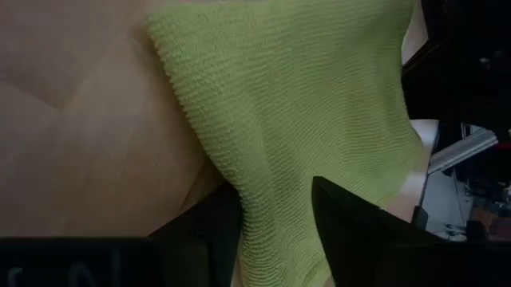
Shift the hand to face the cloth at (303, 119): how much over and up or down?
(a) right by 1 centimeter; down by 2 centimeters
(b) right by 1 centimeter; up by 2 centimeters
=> (b) right by 1 centimeter; up by 2 centimeters
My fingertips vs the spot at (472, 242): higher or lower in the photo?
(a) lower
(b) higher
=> (b) higher
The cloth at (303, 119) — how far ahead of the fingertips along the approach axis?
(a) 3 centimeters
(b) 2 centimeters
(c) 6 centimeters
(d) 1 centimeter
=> (a) 3 centimeters
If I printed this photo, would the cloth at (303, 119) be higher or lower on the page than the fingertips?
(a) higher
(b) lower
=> (a) higher
